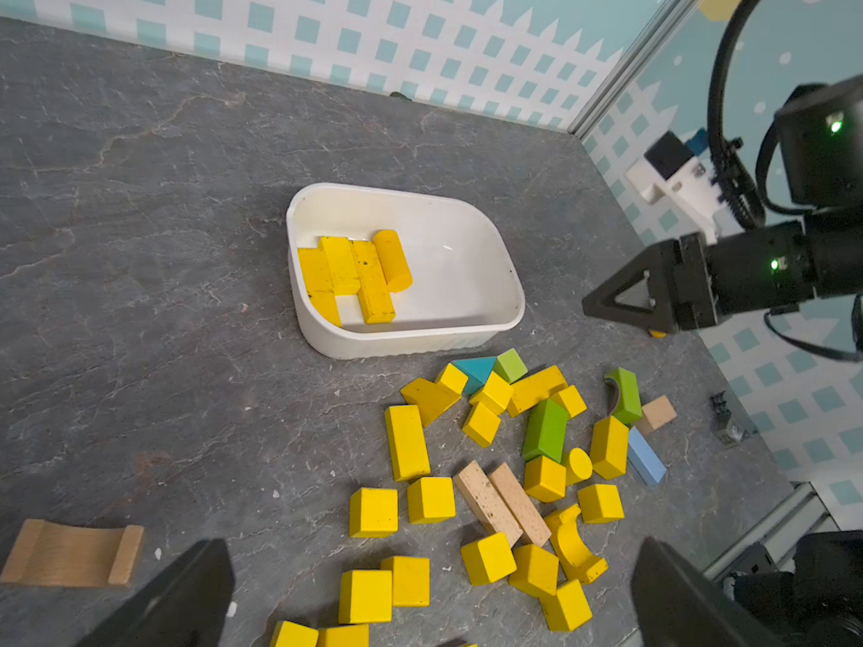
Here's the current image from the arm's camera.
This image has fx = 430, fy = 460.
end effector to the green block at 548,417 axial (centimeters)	30.1
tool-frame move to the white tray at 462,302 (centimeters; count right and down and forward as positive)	(4.4, 12.1, 41.0)
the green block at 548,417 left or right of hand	right
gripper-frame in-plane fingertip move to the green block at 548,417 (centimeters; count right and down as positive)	(12.8, 19.7)
